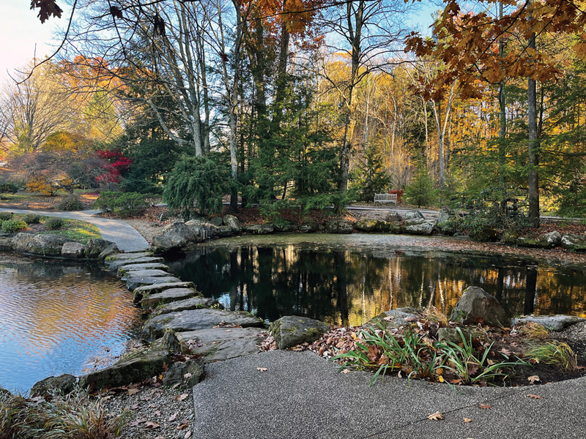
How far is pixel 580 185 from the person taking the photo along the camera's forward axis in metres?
11.3

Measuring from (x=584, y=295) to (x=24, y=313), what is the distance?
971 cm

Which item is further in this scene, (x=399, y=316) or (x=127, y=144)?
(x=127, y=144)

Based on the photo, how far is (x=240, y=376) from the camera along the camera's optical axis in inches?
117

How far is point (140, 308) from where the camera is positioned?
5750mm

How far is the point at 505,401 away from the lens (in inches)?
98.1

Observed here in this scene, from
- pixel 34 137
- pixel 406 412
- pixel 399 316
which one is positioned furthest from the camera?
pixel 34 137

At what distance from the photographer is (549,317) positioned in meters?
4.47

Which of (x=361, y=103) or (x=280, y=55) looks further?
(x=361, y=103)

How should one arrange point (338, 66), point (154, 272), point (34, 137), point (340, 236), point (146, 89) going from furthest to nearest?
point (338, 66) > point (34, 137) > point (146, 89) > point (340, 236) > point (154, 272)

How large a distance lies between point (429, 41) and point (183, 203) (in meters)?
12.1

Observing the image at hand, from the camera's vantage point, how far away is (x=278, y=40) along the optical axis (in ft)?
59.1

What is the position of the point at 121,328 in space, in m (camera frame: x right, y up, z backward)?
(-2.43, -1.55, -4.93)

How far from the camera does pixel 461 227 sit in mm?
13734

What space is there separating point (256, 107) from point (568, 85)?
12926 millimetres

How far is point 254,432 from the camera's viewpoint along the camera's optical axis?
7.26 ft

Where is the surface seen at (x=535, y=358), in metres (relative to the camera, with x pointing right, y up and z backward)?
(2.16, -1.24, -3.10)

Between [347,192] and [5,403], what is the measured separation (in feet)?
46.0

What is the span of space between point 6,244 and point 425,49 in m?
11.8

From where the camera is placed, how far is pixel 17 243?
992 cm

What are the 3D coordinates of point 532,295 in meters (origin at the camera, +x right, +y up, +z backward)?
(4.60, -1.46, -6.68)

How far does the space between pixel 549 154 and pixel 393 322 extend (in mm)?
11131

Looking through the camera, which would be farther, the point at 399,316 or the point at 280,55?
the point at 280,55
